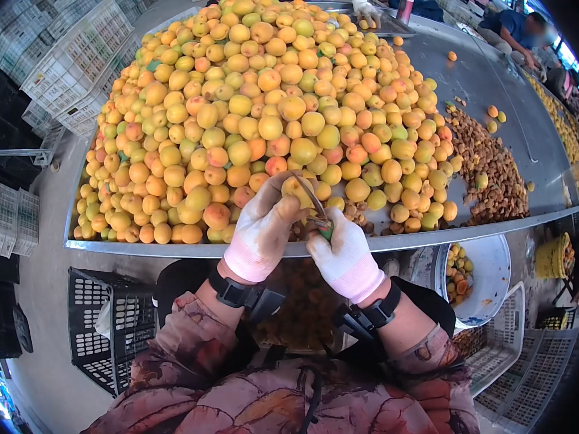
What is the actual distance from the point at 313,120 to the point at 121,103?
47.1 centimetres

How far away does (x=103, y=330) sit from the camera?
1.588 ft

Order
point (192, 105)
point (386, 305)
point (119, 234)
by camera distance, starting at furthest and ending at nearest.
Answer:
1. point (119, 234)
2. point (192, 105)
3. point (386, 305)

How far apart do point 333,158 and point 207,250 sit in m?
0.291

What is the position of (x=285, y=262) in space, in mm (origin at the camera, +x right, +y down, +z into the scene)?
(-9, 118, 573)

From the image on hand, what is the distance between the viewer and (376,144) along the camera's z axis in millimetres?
370

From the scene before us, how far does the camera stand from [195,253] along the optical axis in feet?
1.222

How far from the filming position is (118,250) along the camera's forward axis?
37.7 cm

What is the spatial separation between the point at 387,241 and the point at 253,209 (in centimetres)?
23.8

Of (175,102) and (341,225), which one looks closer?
(341,225)

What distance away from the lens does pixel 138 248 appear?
374 millimetres

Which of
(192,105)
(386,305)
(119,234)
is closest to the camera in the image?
(386,305)

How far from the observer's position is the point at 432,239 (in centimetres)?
35.4

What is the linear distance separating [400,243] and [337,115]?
25.2 centimetres

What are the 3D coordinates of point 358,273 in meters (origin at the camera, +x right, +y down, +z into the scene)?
(0.082, 0.067, 0.250)

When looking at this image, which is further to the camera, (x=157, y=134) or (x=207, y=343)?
(x=157, y=134)

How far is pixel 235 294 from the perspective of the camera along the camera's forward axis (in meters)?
0.265

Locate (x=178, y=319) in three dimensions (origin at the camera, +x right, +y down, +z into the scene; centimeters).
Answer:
(-14.5, 13.8, 24.8)

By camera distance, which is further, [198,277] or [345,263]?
[198,277]

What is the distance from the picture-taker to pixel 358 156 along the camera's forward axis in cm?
39.6

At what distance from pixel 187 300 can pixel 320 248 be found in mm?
191

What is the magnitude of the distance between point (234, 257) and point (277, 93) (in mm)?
308

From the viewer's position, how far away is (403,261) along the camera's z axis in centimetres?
75.6
